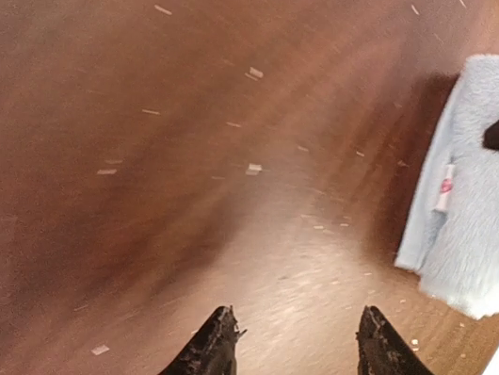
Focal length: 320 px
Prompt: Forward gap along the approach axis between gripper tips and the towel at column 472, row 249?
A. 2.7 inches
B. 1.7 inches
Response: B.

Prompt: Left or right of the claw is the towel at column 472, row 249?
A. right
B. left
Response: A.

